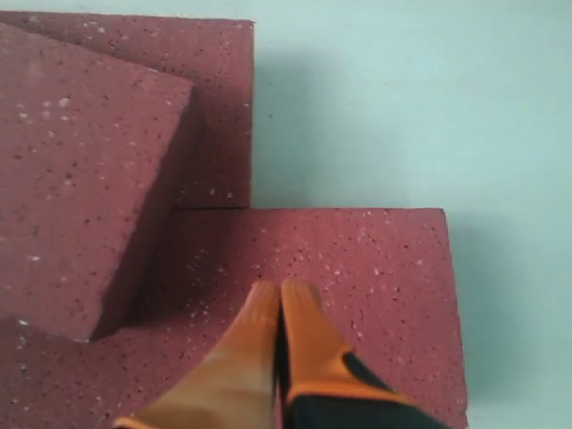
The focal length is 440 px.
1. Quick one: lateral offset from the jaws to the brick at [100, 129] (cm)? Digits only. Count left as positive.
7.6
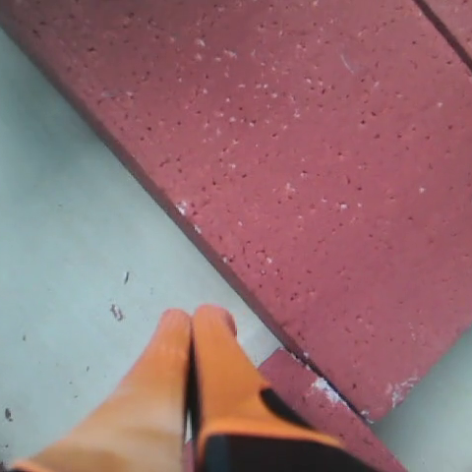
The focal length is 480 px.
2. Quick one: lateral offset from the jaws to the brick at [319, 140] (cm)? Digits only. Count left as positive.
-4.5
